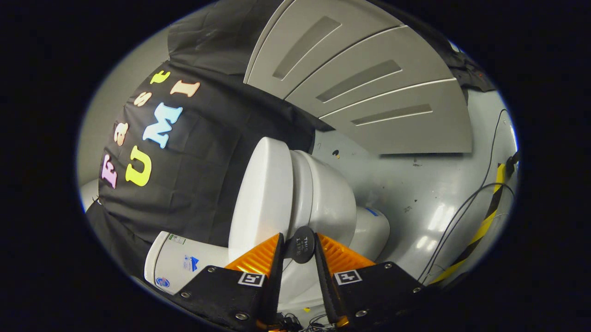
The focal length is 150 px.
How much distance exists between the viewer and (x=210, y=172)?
842 millimetres

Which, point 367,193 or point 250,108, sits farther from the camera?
point 250,108

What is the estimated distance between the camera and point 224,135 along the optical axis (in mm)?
888

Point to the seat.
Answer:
[302, 184]

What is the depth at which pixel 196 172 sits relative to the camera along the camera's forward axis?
802 millimetres

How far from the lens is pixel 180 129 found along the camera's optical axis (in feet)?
2.433

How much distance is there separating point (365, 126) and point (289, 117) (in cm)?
84.0

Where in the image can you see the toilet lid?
(261, 193)

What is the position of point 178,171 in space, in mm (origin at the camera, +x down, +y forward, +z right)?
(-6, 742, -788)

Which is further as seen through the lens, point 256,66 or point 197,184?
point 197,184

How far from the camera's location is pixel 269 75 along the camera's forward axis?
25.0 cm

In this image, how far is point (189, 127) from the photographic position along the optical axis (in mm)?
773

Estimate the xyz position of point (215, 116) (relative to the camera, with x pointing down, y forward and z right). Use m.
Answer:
(-0.438, 0.850, -0.587)

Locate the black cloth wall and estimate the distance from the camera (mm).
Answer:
(194, 152), 794 mm

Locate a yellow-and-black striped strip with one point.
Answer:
(485,216)

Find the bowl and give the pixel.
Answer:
[334,203]

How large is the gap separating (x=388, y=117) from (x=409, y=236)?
16.30 inches

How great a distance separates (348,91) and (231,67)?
0.888 metres

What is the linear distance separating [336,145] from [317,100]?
57.3 cm

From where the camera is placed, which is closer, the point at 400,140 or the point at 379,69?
the point at 379,69

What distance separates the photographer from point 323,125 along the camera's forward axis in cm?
102.5

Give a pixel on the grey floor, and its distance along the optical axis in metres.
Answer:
(415, 184), 0.400 metres

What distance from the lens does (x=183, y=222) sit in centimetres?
72.7
